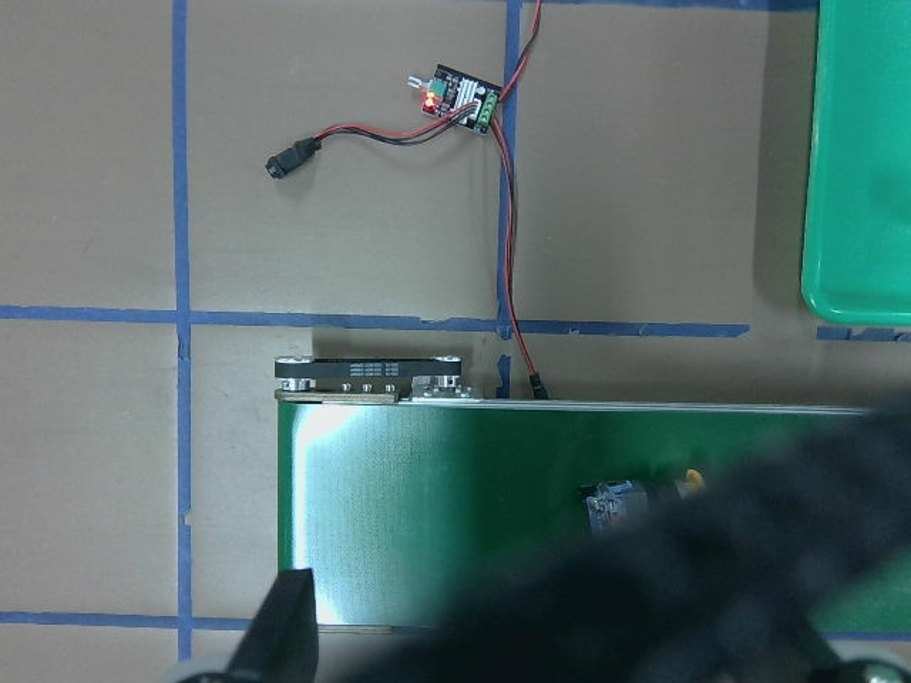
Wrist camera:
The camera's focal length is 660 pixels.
**How far to go forward till I'm level with the circuit board at pixel (453, 88) (meters)?**
Roughly 0.339 m.

**Left or right: which way must the jaws travel to line up with the circuit board at pixel (453, 88)?**
Left, as far as I can tell.

